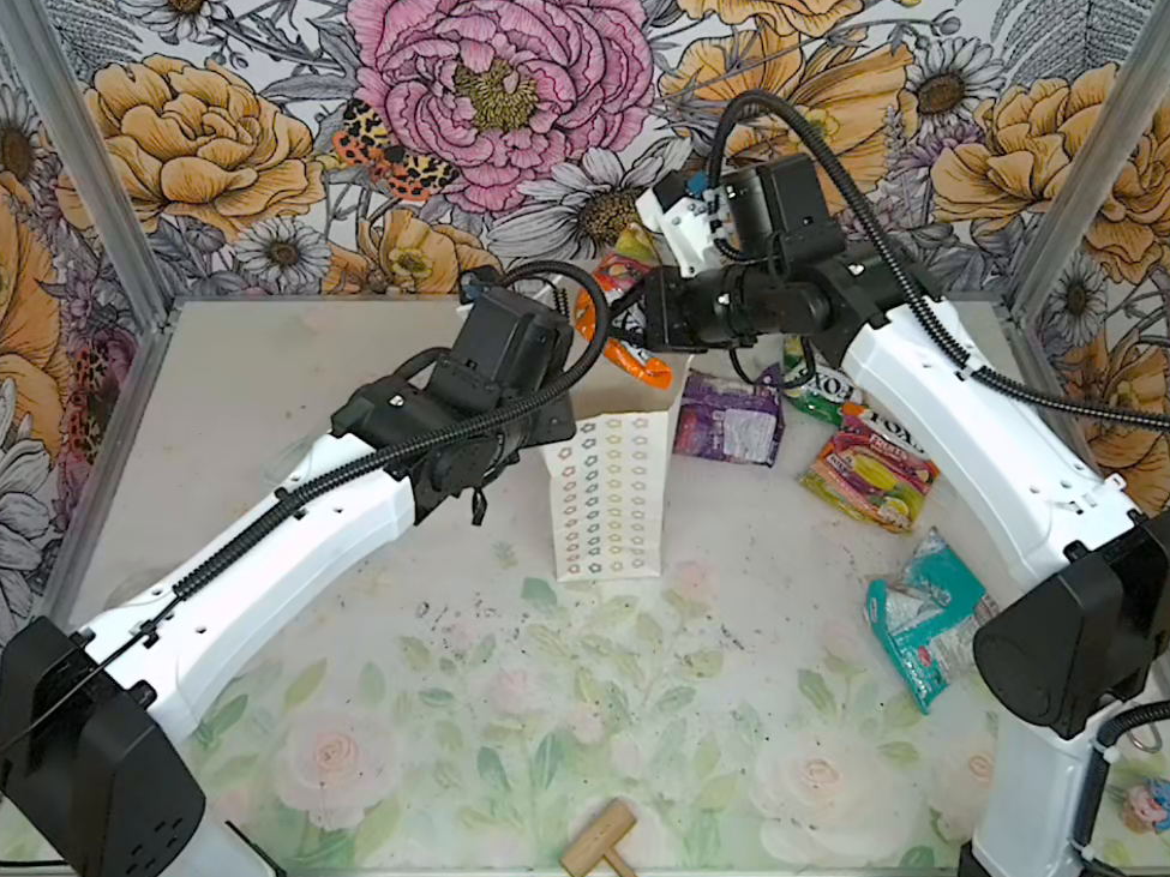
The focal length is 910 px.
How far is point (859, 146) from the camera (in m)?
1.091
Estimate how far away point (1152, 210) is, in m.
1.024
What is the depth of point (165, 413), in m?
1.130
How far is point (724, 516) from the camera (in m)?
1.030
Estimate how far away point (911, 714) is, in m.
0.878
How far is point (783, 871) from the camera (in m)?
0.804
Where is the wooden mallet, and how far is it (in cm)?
(601, 836), 79.3 cm
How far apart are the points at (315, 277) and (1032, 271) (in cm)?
97.2
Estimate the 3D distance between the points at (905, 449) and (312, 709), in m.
0.703
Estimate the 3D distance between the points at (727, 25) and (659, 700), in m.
0.705
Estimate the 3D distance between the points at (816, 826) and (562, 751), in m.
0.237
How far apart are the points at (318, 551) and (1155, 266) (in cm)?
97.7
